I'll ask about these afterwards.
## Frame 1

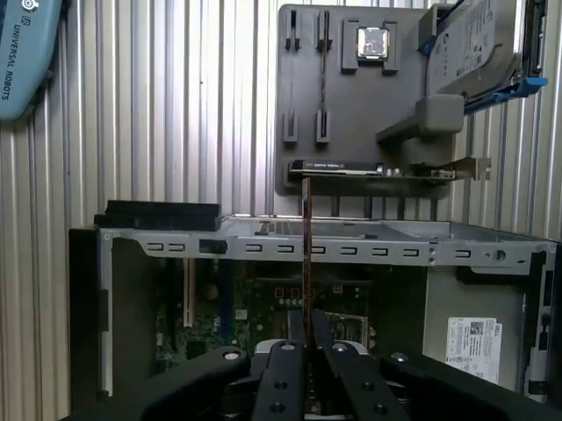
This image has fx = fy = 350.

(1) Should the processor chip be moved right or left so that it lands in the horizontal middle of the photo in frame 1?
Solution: Left.
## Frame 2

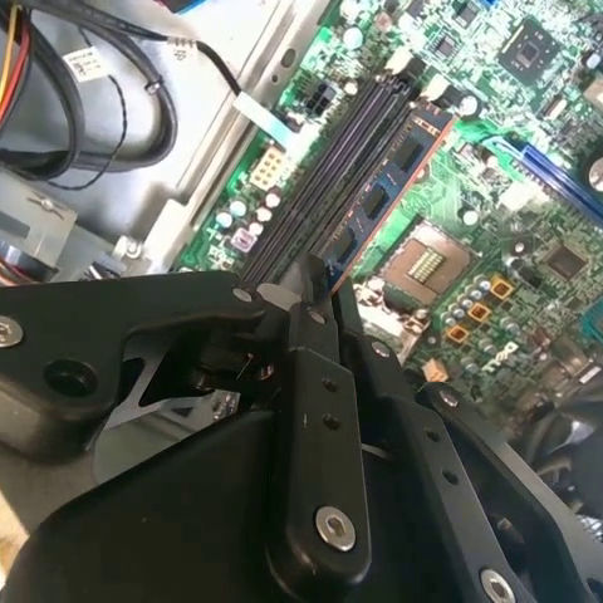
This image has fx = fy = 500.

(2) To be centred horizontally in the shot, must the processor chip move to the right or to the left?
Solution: Left.
